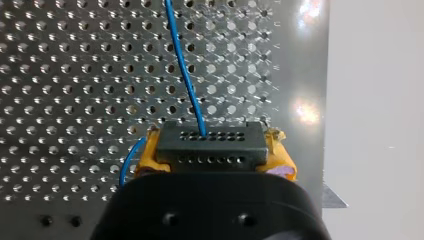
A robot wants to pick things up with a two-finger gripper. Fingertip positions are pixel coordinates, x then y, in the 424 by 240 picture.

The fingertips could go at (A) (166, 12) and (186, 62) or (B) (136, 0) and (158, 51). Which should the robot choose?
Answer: A

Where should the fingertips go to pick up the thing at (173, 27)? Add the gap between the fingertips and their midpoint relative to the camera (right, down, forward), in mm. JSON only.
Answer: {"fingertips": [[160, 42], [193, 33]], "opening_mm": 27, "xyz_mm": [-27, -68, 239]}

